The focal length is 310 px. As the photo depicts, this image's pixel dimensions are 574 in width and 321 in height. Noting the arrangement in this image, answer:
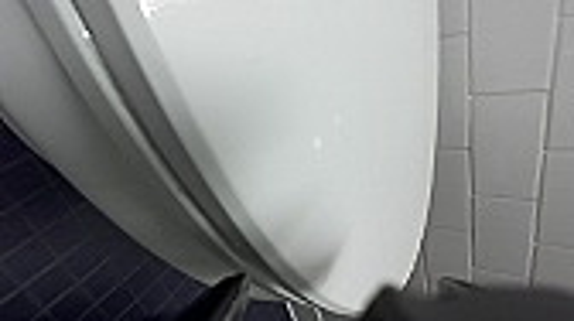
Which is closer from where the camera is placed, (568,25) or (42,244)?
(568,25)

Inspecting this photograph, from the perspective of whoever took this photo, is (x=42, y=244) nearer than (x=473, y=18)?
No

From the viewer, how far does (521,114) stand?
1.278 ft

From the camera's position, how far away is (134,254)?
57.8cm

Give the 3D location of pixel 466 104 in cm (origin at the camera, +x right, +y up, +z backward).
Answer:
(25.1, 8.9, -41.7)

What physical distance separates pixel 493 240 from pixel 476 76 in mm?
274

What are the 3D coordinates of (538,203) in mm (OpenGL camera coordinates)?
(362, -49, -432)

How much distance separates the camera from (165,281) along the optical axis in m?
0.630

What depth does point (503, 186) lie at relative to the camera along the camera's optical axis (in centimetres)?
44.4

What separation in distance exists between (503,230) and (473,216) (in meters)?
0.046

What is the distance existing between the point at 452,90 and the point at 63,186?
1.950 feet

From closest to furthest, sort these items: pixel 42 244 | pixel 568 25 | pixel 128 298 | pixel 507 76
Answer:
pixel 568 25 → pixel 507 76 → pixel 42 244 → pixel 128 298

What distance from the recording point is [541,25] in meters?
0.338

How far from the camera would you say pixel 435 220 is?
0.536 metres

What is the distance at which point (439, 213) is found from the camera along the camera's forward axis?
0.525 meters

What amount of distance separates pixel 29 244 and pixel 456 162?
652 mm

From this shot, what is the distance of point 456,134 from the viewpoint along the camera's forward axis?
17.53 inches
